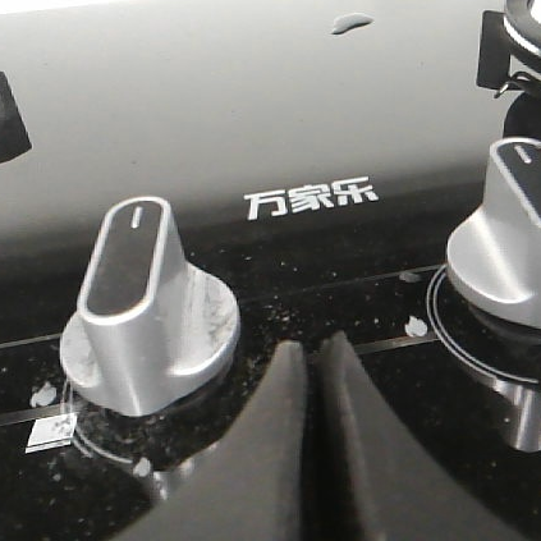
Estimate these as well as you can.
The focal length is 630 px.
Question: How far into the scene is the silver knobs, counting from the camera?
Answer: Approximately 0.130 metres

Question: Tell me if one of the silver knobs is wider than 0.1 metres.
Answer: No

